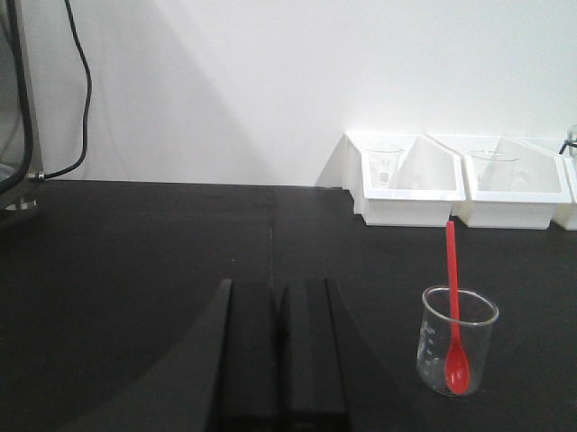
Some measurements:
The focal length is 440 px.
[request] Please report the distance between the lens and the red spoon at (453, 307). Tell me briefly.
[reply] Measured from the camera, the red spoon at (453, 307) is 383mm away.
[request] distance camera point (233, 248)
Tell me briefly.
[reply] The distance between the lens and point (233, 248) is 609mm.
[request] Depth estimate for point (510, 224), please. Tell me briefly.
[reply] The z-distance from the camera to point (510, 224) is 709mm.
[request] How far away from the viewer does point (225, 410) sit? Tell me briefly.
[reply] From the viewpoint of this photo, point (225, 410) is 75mm away.
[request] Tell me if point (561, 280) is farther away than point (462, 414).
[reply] yes
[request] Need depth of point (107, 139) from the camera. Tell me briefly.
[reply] The z-distance from the camera to point (107, 139) is 858mm.
